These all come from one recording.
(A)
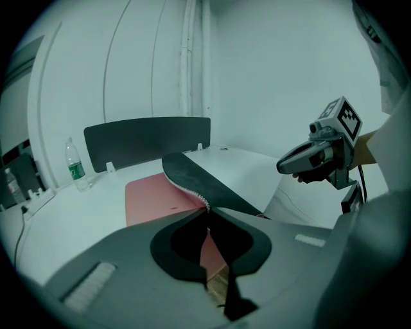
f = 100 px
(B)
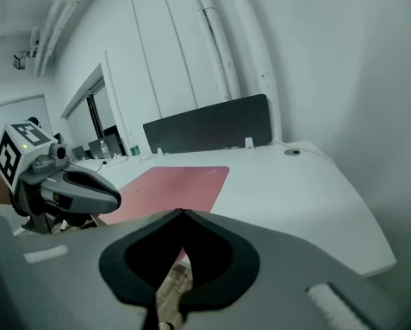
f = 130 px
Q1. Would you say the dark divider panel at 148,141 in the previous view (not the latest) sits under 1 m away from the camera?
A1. yes

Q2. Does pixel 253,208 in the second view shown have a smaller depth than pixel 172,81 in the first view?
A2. yes

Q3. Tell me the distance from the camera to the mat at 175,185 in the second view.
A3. 0.488 m

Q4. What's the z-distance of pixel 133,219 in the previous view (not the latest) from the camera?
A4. 0.184 m

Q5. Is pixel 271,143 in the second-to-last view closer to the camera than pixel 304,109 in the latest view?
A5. no

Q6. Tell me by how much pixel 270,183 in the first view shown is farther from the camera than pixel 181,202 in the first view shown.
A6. 0.088 m

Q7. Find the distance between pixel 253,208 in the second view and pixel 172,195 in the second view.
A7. 0.258 m

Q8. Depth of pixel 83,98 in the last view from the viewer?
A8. 1.278 m

